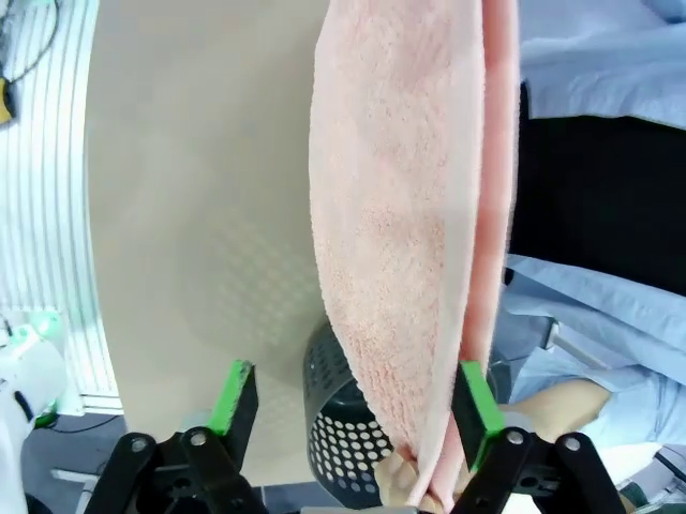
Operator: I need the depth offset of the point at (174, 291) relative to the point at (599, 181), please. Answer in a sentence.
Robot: The camera's distance to the point at (174, 291) is greater than its distance to the point at (599, 181) by 10.6 cm.
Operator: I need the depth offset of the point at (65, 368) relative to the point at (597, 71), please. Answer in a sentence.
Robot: The camera's distance to the point at (65, 368) is greater than its distance to the point at (597, 71) by 22.2 cm.
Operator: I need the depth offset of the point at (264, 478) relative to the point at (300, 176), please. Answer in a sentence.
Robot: The camera's distance to the point at (264, 478) is greater than its distance to the point at (300, 176) by 12.1 cm.
